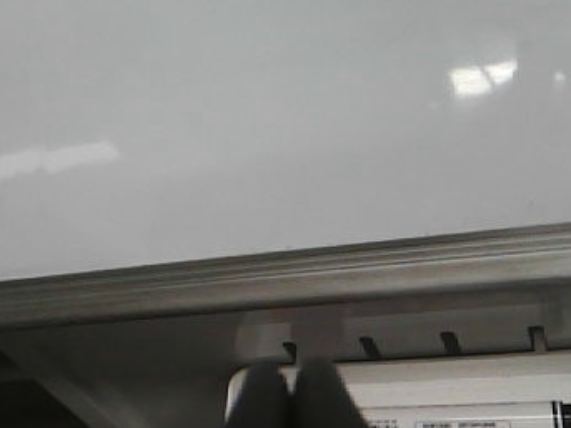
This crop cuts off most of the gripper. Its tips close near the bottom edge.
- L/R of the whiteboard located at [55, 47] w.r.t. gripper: left
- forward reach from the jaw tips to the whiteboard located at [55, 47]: 20.0 centimeters
